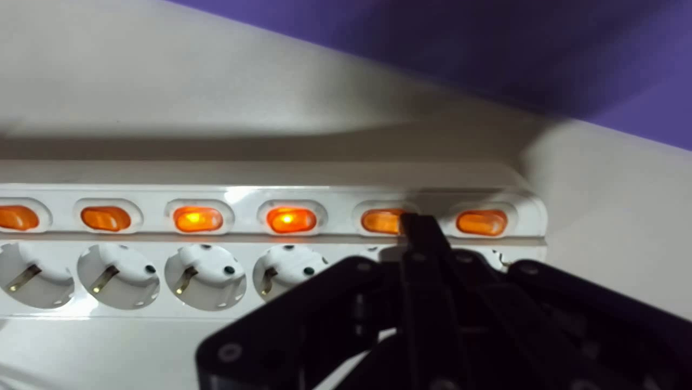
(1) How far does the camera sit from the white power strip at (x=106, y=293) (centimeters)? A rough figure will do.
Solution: approximately 19 cm
